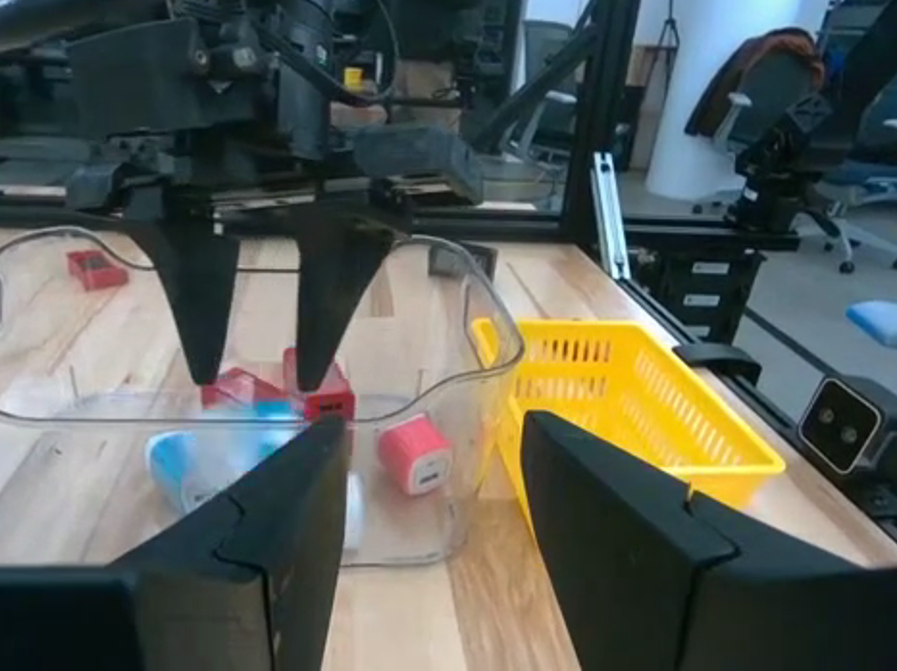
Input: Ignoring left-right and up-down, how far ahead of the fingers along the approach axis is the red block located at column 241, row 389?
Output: Around 20 centimetres forward.
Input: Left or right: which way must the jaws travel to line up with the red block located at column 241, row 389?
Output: Left.
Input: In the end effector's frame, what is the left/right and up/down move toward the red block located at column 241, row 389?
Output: Move 9 centimetres left and 9 centimetres down.
